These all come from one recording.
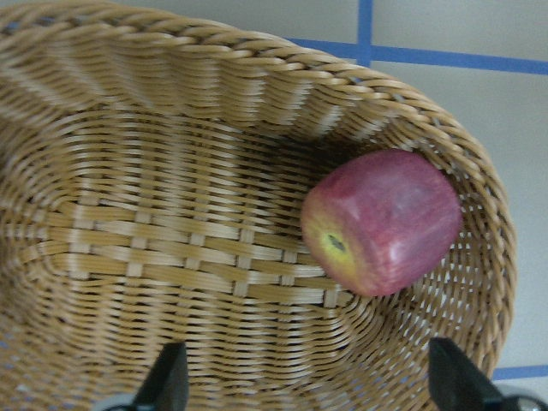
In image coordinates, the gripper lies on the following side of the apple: left.
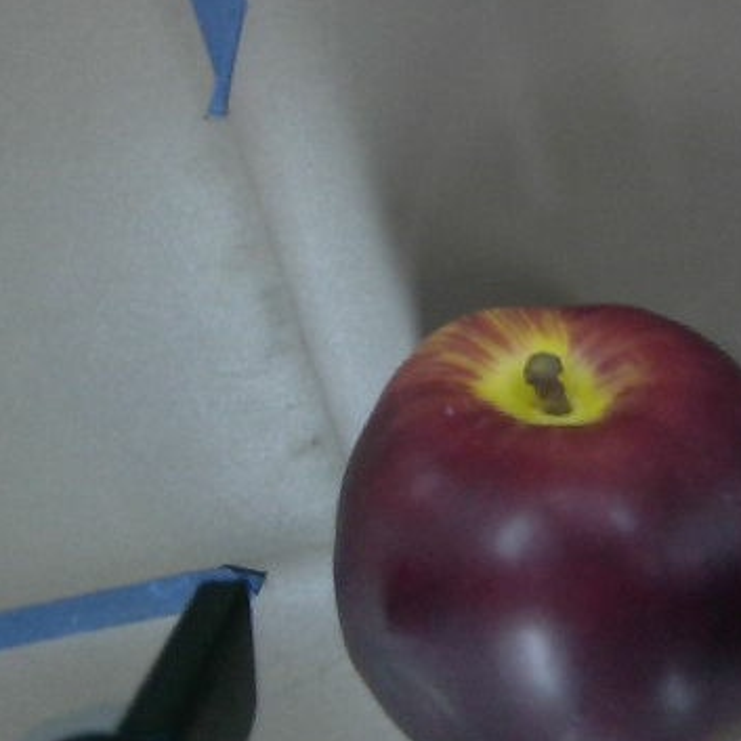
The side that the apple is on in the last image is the right.
